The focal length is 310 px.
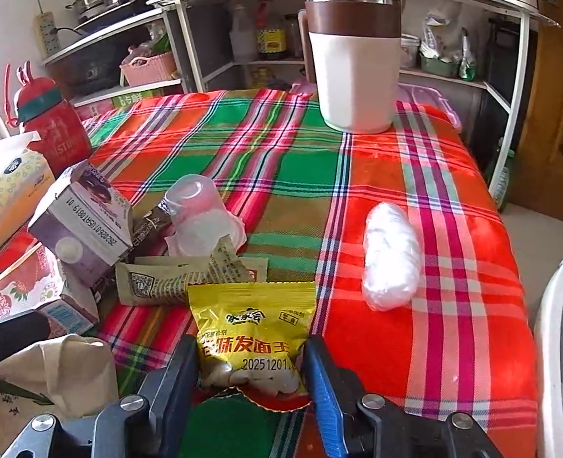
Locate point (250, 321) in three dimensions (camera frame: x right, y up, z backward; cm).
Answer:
(-1.1, -3.3, -10.7)

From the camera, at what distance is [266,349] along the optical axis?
10.0cm

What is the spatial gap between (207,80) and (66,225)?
0.98 meters

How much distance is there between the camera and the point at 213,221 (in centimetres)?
16.3

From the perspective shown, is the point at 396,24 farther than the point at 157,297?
Yes

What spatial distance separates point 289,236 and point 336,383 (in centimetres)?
10.6

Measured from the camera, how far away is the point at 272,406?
0.317 feet

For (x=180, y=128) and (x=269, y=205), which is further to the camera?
(x=180, y=128)

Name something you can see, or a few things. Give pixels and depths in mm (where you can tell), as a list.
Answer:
- crumpled clear plastic wad (391,256)
- yellow snack packet (251,326): 106 mm
- beige wrapper (170,282): 148 mm
- clear plastic cup (196,211)

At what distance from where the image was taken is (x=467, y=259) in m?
0.16

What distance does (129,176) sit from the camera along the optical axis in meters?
0.26

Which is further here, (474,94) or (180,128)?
(474,94)

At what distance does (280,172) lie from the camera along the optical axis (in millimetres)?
231

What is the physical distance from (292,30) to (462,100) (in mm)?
715

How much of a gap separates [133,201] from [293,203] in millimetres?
131

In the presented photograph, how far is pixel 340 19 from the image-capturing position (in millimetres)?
207

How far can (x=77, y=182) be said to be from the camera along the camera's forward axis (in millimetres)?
133

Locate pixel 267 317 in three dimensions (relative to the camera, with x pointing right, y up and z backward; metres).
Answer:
(-0.005, -0.033, -0.111)
